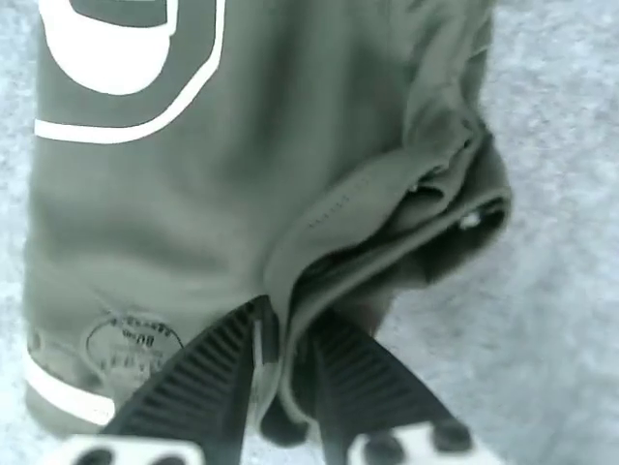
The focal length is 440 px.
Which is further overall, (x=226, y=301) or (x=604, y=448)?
(x=604, y=448)

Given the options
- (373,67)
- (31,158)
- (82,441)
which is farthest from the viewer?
(31,158)

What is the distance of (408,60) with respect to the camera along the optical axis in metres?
0.133

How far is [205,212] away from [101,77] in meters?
0.053

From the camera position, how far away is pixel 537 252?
0.161 m

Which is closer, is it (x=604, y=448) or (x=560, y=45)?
(x=560, y=45)

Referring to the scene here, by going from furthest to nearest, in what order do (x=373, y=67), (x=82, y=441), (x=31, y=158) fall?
(x=31, y=158) > (x=373, y=67) > (x=82, y=441)

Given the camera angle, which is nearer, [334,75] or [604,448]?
[334,75]

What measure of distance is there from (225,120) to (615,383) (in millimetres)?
181

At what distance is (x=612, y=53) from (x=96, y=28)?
0.540 ft

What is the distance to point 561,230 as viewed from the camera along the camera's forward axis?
0.158 metres

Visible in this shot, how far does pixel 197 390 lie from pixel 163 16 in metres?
0.110

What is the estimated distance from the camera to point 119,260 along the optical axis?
5.71 inches

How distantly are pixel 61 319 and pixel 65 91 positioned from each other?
0.245 ft

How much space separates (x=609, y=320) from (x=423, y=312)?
0.230ft

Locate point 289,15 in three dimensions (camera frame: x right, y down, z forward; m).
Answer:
(-0.006, -0.065, 0.131)

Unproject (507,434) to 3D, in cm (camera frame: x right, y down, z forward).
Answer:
(8.4, 8.5, 18.6)

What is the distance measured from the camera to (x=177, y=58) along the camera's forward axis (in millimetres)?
135

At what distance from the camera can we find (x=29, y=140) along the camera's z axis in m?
0.162

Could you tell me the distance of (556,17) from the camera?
5.42 inches

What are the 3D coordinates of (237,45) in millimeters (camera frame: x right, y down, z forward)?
(-21, -57, 133)

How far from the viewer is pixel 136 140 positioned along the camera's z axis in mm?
141

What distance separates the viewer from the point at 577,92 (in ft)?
0.471
